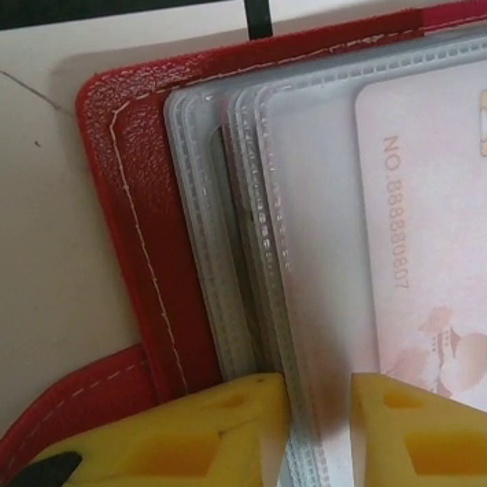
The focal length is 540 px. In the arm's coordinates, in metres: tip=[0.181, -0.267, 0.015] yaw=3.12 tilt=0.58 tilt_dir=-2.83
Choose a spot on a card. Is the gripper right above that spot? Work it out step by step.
Card: pixel (484, 238)
Where the gripper would land: (312, 396)
Error right in the image ≈ 0.030 m
Error up in the image ≈ 0.026 m
Image right, in the arm's axes = (cos(yaw), sin(yaw)) = (cos(3.12), sin(3.12)) = (-1.000, 0.022)
Image up, in the arm's axes = (-sin(yaw), cos(yaw)) = (-0.022, -1.000)
Move = error right × image right + error up × image up = 0.030 × (-1.000, 0.022) + 0.026 × (-0.022, -1.000) = (-0.031, -0.025) m
Goal = tip + move = (0.181, -0.267) + (-0.031, -0.025) = (0.150, -0.292) m
Length of the move = √((-0.031)² + (-0.025)²) = 0.040 m
Lined up (within 0.02 m)? 0.040 ≥ 0.02, so no
